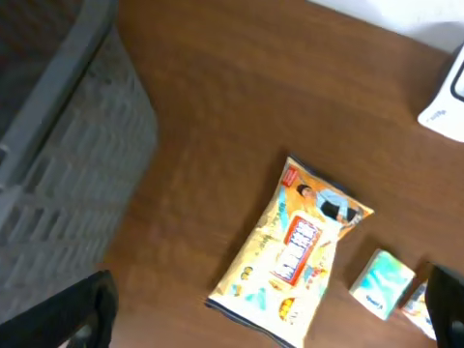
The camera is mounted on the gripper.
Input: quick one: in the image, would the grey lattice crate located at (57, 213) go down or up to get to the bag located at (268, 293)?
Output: down
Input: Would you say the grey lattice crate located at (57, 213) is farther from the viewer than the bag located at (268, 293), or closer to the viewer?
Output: closer
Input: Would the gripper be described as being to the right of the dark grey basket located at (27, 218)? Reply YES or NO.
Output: YES
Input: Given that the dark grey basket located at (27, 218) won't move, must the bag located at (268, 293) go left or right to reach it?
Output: left
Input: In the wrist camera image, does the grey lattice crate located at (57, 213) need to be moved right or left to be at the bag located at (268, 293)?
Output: right
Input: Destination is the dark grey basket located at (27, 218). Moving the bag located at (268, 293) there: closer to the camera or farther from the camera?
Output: closer
